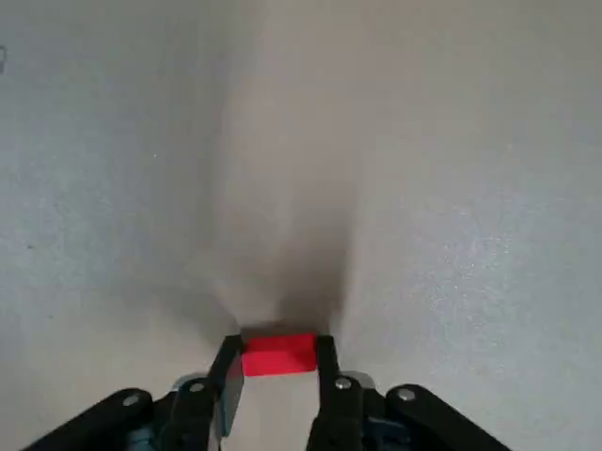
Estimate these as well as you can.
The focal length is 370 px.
(1) The spot at x=233, y=371 and the spot at x=482, y=295: which is further from the camera?
Solution: The spot at x=482, y=295, it's more distant.
(2) The spot at x=512, y=365 and the spot at x=540, y=73: which is further from the camera?
Solution: The spot at x=512, y=365, it's more distant.
(3) How far is the spot at x=531, y=251 away from the spot at x=575, y=435?
Solution: Straight line: 8.9 centimetres.
(4) How far is the spot at x=531, y=251 from where the picture was taken?
Solution: 14.7 centimetres from the camera.
(5) How far would I have to move to get from the spot at x=482, y=295 to the spot at x=512, y=365 in a straight line?
Solution: Close to 3.5 centimetres.
(6) So how far away from us is the spot at x=99, y=272 in this picture?
Solution: The spot at x=99, y=272 sits about 15.7 centimetres away.
(7) what depth is the spot at x=575, y=435 at
Solution: Its depth is about 16.1 centimetres.
